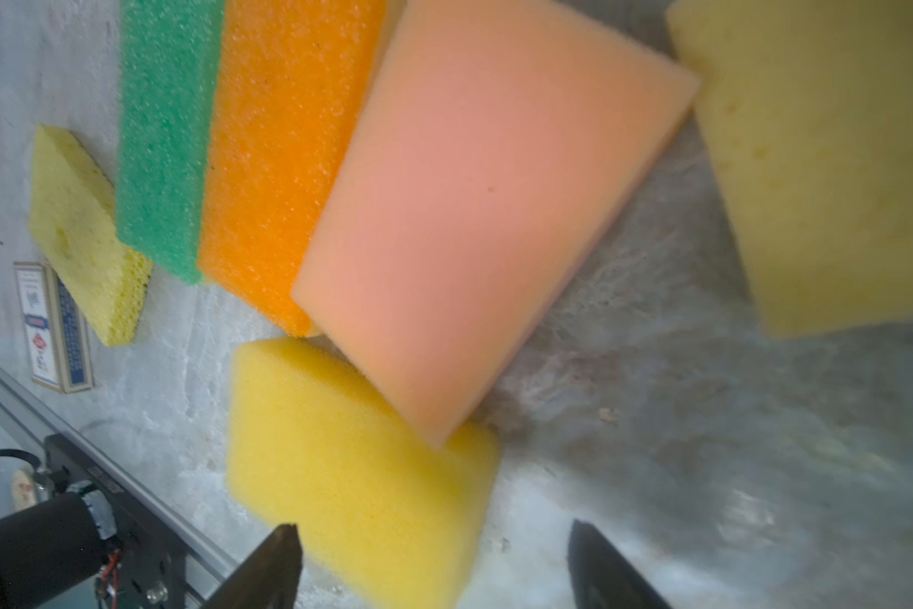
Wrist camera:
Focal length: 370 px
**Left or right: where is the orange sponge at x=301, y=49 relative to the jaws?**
left

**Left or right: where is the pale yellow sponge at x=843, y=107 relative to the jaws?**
right

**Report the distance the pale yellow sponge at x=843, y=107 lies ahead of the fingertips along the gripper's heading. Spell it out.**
one centimetre

